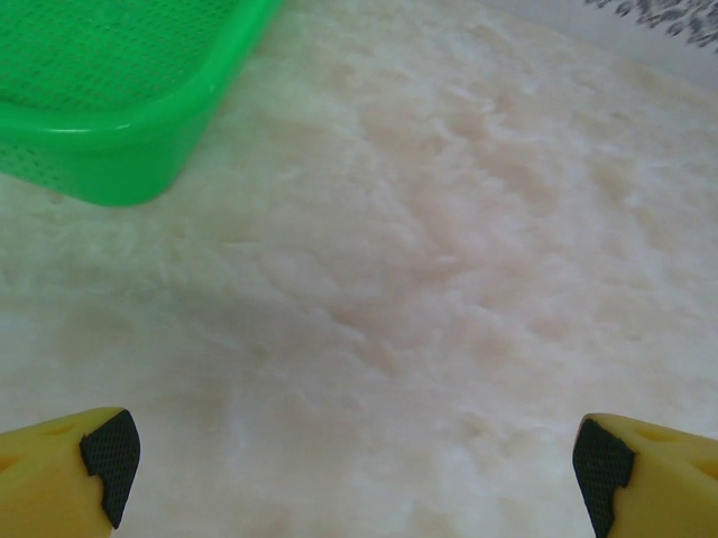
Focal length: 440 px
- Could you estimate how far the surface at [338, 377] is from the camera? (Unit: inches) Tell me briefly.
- It's about 9.3 inches away.
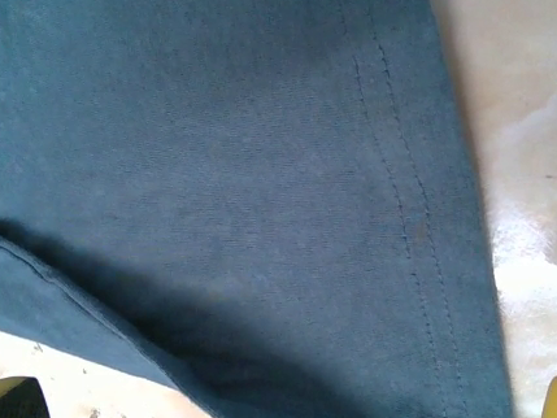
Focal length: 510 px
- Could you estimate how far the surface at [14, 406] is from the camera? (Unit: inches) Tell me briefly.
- It's about 3.4 inches away.
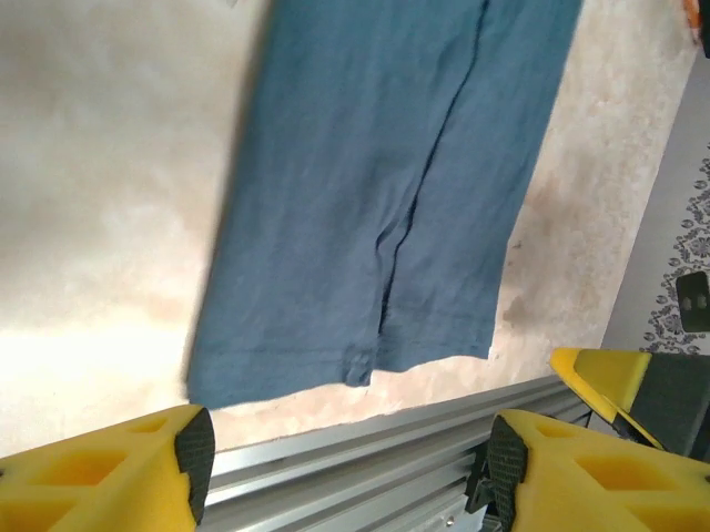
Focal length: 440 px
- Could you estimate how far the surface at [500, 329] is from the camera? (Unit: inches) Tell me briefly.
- It's about 14.6 inches away.
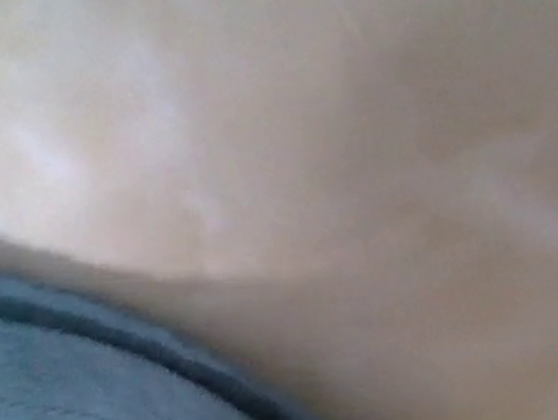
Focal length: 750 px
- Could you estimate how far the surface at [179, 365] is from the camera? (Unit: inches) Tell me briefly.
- It's about 3.7 inches away.
